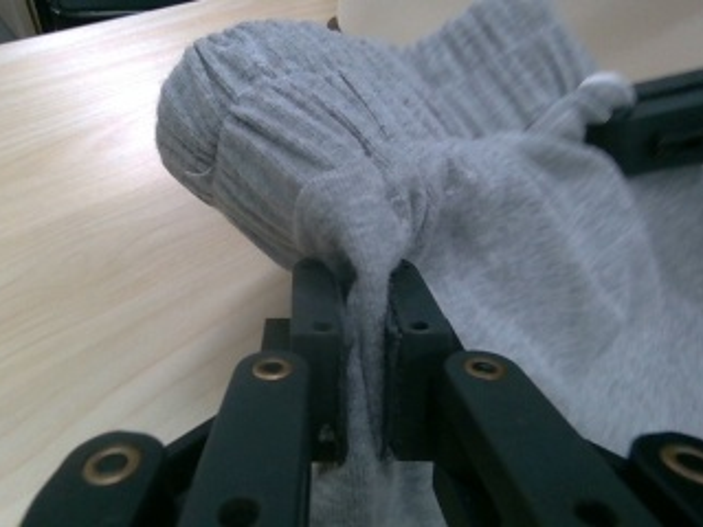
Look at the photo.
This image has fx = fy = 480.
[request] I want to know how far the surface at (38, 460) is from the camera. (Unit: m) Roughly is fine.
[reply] 0.14
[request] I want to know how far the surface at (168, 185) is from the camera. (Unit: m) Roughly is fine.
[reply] 0.22
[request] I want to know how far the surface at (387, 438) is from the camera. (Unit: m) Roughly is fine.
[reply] 0.08
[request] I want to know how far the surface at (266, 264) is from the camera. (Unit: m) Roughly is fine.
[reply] 0.21
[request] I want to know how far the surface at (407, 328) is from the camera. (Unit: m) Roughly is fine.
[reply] 0.08
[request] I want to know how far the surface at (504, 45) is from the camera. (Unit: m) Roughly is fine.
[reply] 0.16
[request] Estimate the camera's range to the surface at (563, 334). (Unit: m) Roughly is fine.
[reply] 0.13
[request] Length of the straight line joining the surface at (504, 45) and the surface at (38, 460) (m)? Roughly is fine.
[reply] 0.20
